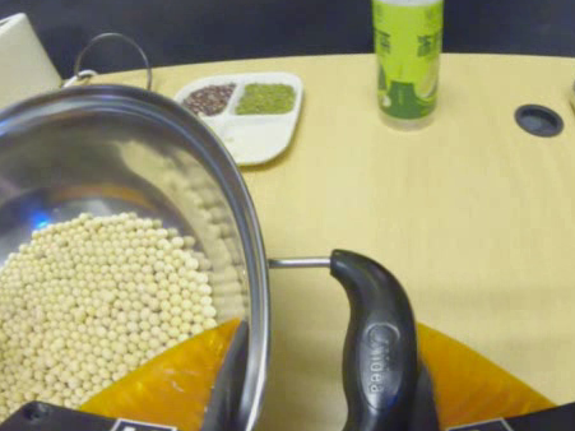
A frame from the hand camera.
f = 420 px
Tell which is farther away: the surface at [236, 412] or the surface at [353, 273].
The surface at [353, 273]
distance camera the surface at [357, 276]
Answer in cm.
Around 12.9 cm
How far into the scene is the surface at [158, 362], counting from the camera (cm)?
Around 11.4 cm
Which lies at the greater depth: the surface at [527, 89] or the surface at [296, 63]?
The surface at [296, 63]
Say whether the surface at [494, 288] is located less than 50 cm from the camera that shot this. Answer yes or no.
Yes
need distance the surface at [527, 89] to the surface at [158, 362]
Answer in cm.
Around 47.3 cm
